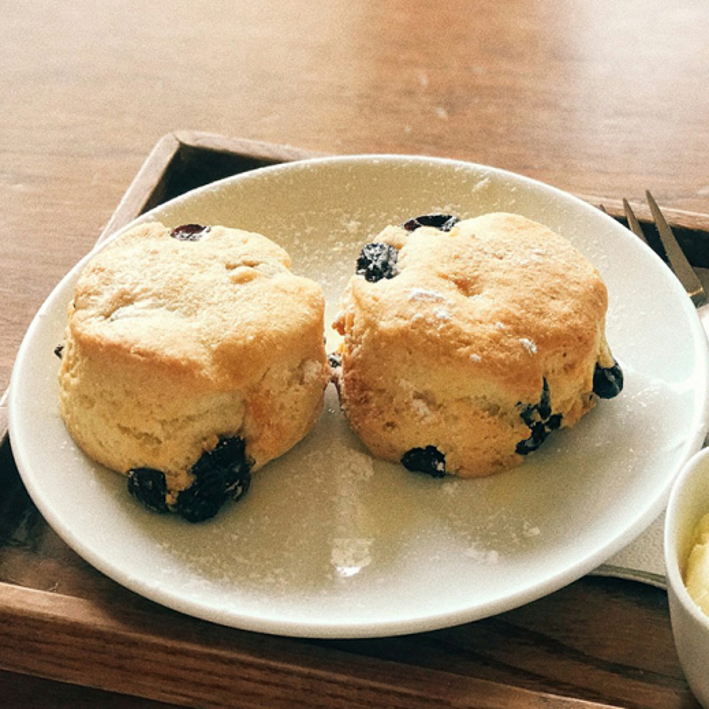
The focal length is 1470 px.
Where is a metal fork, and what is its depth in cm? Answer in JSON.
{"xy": [670, 249], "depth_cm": 41.8}
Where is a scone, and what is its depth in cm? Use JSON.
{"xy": [190, 362], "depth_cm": 32.9}
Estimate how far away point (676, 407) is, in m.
0.359
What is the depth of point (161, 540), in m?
0.335
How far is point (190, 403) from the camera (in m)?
0.333
